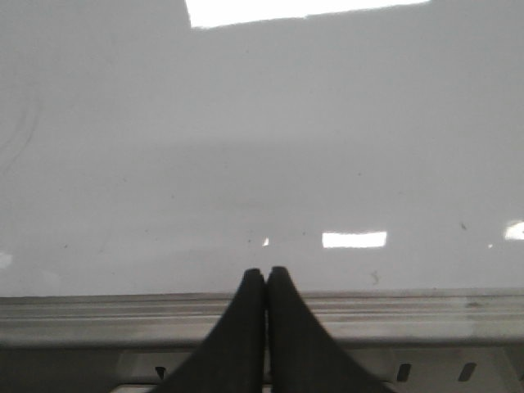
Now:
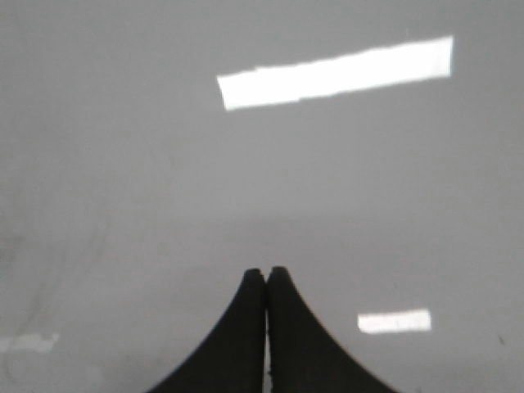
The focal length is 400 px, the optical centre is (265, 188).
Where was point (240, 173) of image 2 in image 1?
[189, 35]
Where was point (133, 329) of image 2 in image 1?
[67, 212]
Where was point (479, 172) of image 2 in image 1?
[463, 40]
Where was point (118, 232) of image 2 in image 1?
[43, 102]
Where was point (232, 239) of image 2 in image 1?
[179, 114]
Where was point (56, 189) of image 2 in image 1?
out of view
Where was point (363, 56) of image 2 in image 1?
out of view
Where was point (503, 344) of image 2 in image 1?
[467, 225]
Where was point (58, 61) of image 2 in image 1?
out of view
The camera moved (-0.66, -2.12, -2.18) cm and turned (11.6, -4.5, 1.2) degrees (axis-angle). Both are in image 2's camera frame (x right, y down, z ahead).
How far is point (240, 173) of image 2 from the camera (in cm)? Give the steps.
Same point in image 1: (189, 35)
Lens distortion: small
Corrected for the turn = (189, 35) rotated by (-11.6, 4.5, -1.2) degrees = (222, 125)
Parallax in y = 125 − 173 = -48 px
Pixels from centre = 125 − 188 = -63 px
Depth = (focal length × move down − pixels from centre × move ahead) ÷ parallax = (400 × (-2.12) − (-63) × (-2.18)) ÷ (-48) = (-848 − 137.34) ÷ (-48) = -985.34 ÷ (-48) = 20.5 cm
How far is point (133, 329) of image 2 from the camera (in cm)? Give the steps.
Same point in image 1: (67, 212)
Lens distortion: small
Corrected for the turn = (67, 212) rotated by (-11.6, 4.5, -1.2) degrees = (100, 297)
Parallax in x = 100 − 133 = -33 px
Pixels from centre = 100 − 265 = -165 px
Depth = (focal length × move right − pixels from centre × move ahead) ÷ parallax = (400 × (-0.66) − (-165) × (-2.18)) ÷ (-33) = (-264 − 359.7) ÷ (-33) = -623.7 ÷ (-33) = 18.9 cm
